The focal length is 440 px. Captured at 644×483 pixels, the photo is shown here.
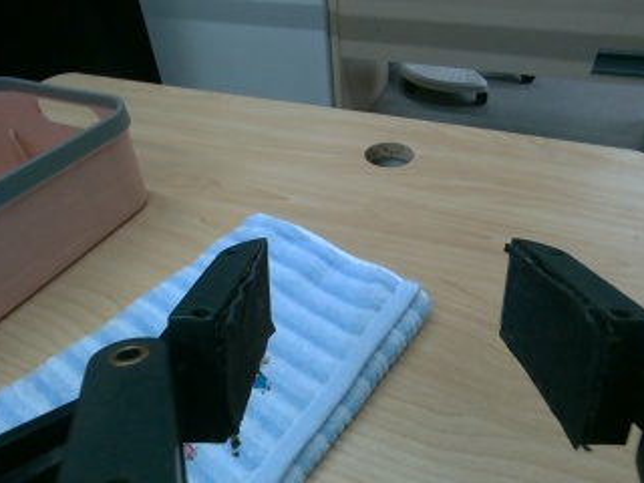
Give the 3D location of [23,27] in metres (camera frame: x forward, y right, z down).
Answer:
(1.312, -0.861, -0.620)

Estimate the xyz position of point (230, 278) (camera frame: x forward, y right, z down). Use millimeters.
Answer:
(83, -17, 7)

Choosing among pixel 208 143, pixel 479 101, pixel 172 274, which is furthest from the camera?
pixel 479 101

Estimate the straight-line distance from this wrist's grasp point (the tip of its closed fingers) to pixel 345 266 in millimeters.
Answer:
186

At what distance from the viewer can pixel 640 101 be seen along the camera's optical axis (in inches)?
67.72

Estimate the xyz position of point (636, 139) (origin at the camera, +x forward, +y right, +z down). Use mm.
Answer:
(1505, 1142, -369)

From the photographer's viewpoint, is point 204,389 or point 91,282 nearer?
point 204,389

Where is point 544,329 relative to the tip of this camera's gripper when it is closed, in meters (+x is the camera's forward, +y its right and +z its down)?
(-0.031, 0.026, 0.010)

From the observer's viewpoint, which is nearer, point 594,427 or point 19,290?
point 594,427

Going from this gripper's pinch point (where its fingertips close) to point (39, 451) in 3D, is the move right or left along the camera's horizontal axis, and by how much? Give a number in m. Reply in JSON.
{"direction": "left", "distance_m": 0.056}

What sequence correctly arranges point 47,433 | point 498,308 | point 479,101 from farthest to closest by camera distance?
point 479,101, point 498,308, point 47,433

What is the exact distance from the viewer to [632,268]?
0.294 meters

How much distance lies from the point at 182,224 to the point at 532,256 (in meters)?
0.329

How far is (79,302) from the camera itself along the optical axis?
1.034 feet

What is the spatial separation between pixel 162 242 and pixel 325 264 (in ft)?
0.468

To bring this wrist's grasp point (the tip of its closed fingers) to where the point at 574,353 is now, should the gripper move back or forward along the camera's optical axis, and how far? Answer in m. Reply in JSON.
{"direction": "back", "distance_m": 0.040}

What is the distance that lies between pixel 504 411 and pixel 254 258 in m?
0.193

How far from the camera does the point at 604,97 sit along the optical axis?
1770mm

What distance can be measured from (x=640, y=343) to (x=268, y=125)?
480 millimetres

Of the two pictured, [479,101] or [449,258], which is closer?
[449,258]

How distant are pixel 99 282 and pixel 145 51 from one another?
1.407m

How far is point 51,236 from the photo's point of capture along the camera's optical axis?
32.0cm

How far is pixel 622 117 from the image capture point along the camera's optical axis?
1636 mm

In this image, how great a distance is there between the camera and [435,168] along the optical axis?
41.1 centimetres

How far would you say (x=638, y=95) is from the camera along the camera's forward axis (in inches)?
69.31

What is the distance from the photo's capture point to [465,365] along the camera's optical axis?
0.818ft

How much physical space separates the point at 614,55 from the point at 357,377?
1309 millimetres
